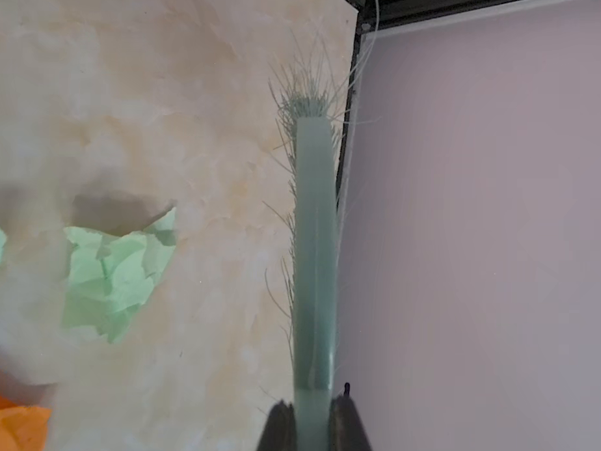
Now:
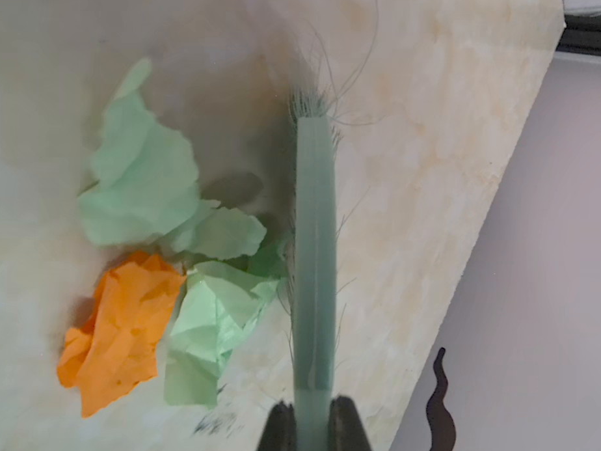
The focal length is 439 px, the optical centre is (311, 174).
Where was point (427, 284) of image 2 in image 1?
[253, 354]
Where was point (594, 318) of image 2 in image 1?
[470, 312]
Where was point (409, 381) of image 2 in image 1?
out of view
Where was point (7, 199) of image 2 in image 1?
out of view
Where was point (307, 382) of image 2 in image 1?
on the gripper
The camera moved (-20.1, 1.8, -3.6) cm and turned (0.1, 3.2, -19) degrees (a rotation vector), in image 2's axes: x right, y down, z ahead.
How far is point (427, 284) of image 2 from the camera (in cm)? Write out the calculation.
In image 1: (253, 354)
Lens distortion: small, but non-square pixels can throw off triangulation
Estimated depth: about 36.9 cm
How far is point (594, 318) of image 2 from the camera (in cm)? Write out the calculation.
In image 1: (470, 312)
Lens distortion: small, but non-square pixels can throw off triangulation
Estimated depth: about 42.2 cm
